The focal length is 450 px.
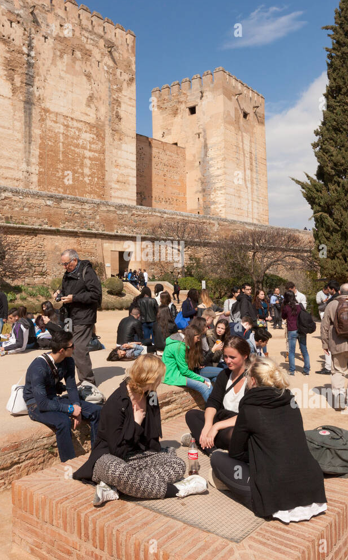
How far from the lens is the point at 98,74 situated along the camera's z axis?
23940 mm

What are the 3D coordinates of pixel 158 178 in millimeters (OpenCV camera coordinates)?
(-1104, -7239, 32049)

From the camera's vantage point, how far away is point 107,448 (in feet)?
10.1

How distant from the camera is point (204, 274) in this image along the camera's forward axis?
2320cm

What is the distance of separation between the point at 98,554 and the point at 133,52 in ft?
91.8

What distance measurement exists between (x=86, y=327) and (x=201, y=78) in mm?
31757

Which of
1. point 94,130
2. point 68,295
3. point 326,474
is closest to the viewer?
point 326,474

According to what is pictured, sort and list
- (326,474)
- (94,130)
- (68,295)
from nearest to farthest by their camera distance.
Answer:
(326,474) → (68,295) → (94,130)

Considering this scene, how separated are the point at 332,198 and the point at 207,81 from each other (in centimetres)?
1985

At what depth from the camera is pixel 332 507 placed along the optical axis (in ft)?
9.05

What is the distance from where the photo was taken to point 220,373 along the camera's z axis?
3721 mm

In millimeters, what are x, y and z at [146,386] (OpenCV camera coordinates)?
(-185, 717, 3040)

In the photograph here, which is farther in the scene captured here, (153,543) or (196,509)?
(196,509)

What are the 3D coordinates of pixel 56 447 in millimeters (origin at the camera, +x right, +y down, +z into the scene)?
(-1132, 1614, 4307)

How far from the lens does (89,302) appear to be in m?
5.40

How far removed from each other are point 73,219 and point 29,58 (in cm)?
806

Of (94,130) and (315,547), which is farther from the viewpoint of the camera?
(94,130)

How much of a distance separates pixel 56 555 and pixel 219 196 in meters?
30.9

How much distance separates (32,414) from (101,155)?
71.3ft

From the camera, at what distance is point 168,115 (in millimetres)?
34906

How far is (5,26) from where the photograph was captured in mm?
19701

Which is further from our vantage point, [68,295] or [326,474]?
[68,295]

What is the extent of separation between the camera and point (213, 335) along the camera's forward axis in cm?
800
